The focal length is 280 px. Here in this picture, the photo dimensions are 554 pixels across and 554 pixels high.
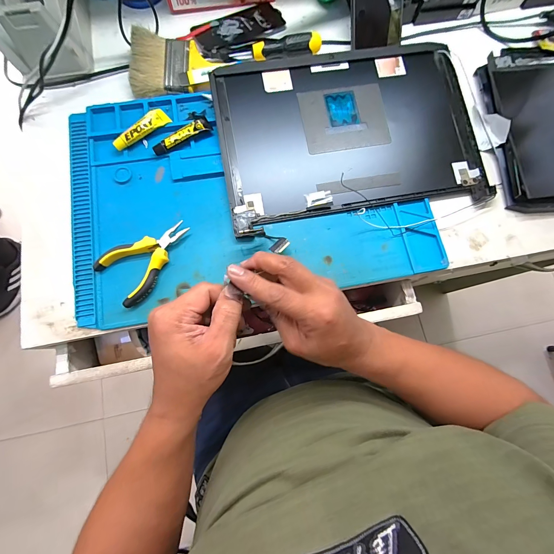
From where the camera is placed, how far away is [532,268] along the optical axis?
0.45 m

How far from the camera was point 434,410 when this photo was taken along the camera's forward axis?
327 mm

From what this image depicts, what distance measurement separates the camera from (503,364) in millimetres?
957

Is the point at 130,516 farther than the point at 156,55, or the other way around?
the point at 156,55

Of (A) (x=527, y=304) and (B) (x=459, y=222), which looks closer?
(B) (x=459, y=222)

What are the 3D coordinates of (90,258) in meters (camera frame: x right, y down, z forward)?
(-0.240, -0.024, 0.362)

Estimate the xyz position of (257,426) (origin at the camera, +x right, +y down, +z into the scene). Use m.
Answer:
(-0.022, 0.173, 0.326)

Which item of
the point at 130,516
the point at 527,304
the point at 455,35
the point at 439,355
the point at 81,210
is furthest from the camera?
the point at 527,304

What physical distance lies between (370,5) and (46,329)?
0.62 m

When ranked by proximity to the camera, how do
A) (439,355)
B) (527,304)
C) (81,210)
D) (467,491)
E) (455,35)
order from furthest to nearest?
(527,304) → (455,35) → (81,210) → (439,355) → (467,491)

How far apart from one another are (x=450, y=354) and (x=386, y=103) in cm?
35.9

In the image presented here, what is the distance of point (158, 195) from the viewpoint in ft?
1.27

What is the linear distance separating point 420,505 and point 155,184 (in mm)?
441

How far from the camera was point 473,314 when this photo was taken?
1.07m

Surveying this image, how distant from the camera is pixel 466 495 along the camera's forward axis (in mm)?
201

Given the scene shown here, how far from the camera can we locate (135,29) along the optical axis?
398mm

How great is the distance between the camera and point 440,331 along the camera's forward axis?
1.11 m

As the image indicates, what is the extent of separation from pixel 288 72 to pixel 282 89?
25 mm

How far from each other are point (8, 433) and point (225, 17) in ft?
4.95

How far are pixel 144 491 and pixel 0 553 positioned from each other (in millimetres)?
1358

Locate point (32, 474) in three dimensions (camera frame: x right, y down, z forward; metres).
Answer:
(-0.933, 0.754, 1.077)

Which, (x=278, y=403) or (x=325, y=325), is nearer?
(x=325, y=325)

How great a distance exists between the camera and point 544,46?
44.7cm
